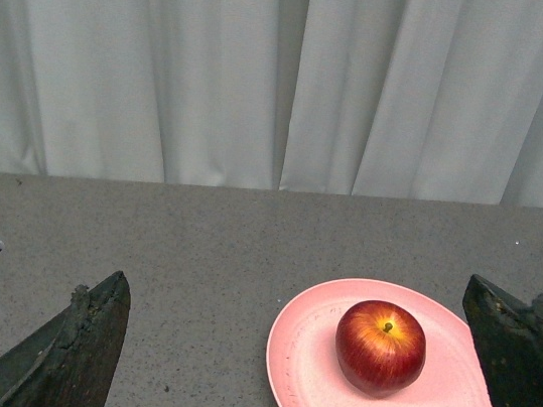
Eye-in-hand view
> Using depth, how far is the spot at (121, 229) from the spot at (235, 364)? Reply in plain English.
Measured point to point, the spot at (121, 229) and the spot at (235, 364) are 0.28 m apart.
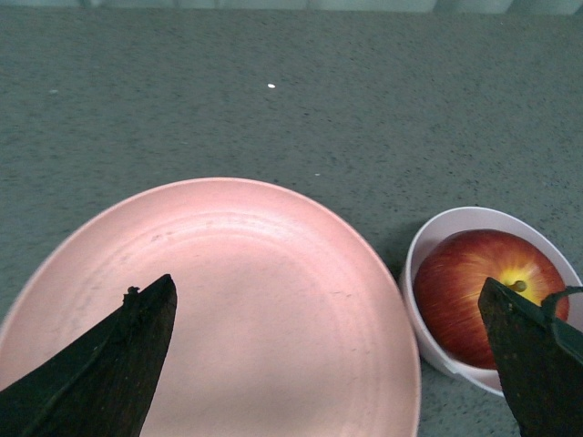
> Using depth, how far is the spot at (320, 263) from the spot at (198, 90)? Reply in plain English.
Measured point to point, the spot at (320, 263) and the spot at (198, 90) are 0.20 m apart.
